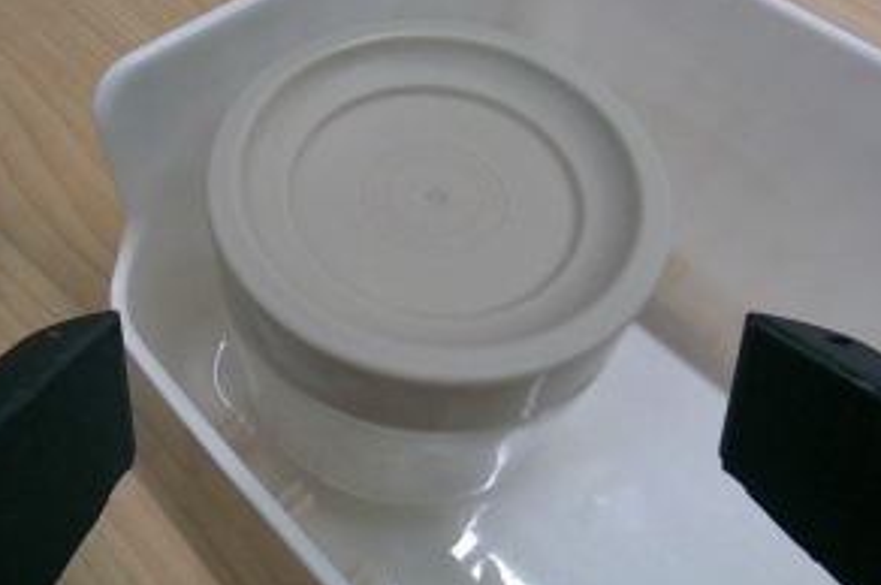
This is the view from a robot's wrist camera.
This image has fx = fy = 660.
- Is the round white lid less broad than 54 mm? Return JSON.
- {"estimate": false}
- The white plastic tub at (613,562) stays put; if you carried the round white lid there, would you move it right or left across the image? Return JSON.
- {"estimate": "right"}
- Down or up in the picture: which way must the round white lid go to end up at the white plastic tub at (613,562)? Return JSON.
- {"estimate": "down"}
